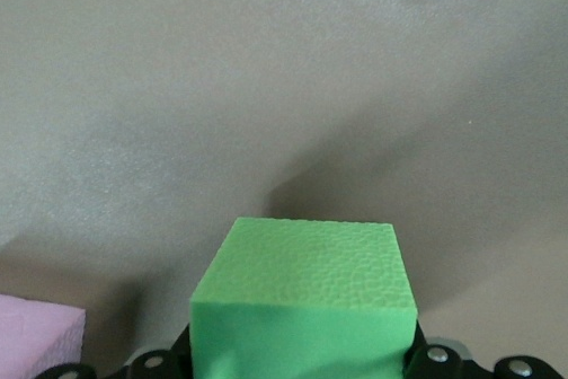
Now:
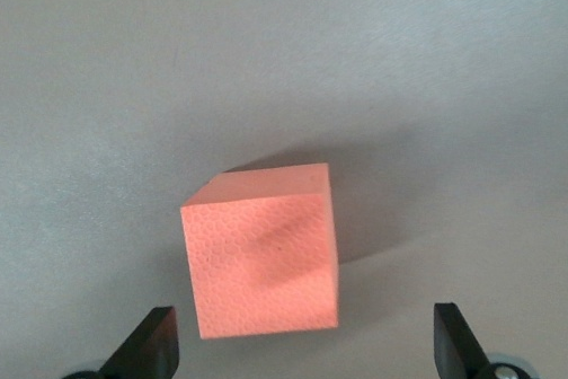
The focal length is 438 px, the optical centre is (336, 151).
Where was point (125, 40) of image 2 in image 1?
out of view
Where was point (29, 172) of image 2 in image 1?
out of view
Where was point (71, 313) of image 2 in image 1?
[239, 36]
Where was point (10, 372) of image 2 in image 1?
[164, 147]
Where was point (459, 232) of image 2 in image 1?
out of view
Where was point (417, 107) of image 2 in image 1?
out of view
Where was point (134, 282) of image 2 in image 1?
out of view
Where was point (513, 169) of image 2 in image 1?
out of view
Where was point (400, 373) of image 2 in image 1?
out of view
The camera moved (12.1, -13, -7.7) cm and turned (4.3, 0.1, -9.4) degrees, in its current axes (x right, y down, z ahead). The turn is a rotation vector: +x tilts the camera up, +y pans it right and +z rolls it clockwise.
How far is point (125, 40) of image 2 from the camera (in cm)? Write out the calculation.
Same point in image 1: out of view, so can't triangulate
Depth by eye ≈ 22.3 cm
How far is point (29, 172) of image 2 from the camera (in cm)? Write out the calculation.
Same point in image 1: out of view, so can't triangulate
Depth by eye ≈ 23.5 cm
